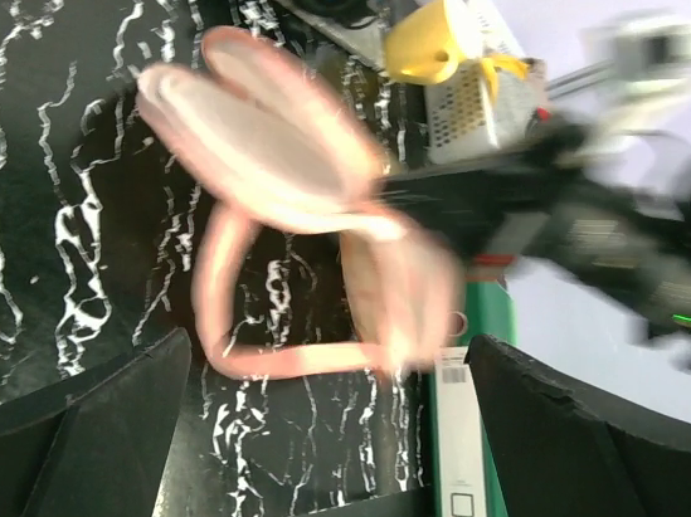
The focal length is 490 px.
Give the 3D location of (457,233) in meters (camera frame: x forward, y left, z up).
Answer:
(0.302, -0.068, 0.015)

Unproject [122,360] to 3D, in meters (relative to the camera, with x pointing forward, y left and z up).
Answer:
(0.111, 0.051, -0.024)

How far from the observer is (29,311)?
0.25 m

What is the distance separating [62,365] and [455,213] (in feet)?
0.79

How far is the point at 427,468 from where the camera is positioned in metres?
0.54

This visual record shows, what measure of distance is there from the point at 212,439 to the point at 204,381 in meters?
0.04

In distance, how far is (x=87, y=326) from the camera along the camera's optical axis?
0.28m

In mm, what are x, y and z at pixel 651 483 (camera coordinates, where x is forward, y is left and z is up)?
(65, -41, -30)

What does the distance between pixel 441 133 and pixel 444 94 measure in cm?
5.2

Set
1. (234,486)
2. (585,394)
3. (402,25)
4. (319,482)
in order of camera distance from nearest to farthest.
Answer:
(585,394) < (234,486) < (319,482) < (402,25)

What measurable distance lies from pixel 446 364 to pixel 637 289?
0.985 ft

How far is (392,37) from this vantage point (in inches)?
24.56

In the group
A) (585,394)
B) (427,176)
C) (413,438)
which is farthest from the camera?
(413,438)

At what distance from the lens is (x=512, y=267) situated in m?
0.28

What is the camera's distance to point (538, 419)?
0.330ft

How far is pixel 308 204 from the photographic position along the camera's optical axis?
279 millimetres

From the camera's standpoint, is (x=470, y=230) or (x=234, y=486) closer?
(x=470, y=230)

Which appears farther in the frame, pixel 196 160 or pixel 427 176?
pixel 427 176

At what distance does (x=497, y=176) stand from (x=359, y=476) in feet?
0.99

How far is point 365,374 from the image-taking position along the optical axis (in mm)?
481

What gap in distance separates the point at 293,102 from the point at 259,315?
17.2 centimetres

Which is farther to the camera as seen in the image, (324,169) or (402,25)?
(402,25)

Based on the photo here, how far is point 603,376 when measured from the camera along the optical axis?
2.672ft
